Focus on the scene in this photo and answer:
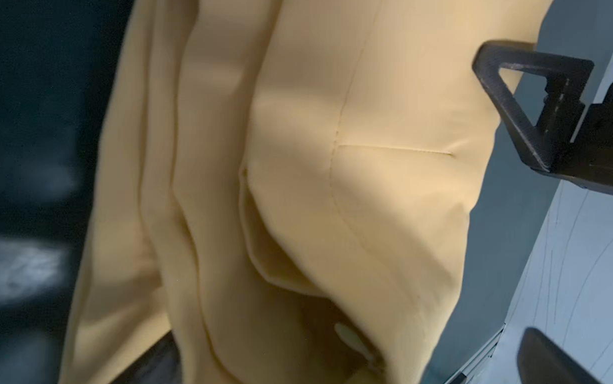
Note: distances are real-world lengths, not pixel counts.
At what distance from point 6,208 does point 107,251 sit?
22 mm

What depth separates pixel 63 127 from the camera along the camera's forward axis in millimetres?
89

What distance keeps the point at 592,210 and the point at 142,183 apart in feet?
2.26

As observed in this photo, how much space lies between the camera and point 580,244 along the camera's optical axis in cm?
53.9

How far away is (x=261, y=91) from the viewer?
0.10m

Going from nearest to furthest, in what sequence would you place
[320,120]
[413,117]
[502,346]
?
[320,120] < [413,117] < [502,346]

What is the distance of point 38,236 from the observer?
9.5cm

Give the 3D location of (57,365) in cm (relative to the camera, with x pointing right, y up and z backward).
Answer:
(-7.0, -4.6, -11.3)

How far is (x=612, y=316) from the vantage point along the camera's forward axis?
0.51 meters

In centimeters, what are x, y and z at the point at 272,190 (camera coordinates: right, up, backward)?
(-0.9, 0.1, -10.5)

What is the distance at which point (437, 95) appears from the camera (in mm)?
157

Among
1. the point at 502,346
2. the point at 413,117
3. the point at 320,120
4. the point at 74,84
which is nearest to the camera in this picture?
the point at 74,84

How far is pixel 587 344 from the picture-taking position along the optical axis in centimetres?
54.1

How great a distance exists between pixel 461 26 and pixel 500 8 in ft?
0.11

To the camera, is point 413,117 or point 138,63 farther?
point 413,117

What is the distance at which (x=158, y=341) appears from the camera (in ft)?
0.32

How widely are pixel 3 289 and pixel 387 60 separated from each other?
130 millimetres

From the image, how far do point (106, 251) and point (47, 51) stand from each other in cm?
4.6

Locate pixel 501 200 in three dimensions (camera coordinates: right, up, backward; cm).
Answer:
(21.1, -0.8, -33.7)

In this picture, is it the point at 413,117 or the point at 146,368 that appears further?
the point at 413,117

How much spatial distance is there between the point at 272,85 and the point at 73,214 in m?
0.06

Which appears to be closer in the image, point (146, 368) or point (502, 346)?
point (146, 368)

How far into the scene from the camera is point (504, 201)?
0.34 metres
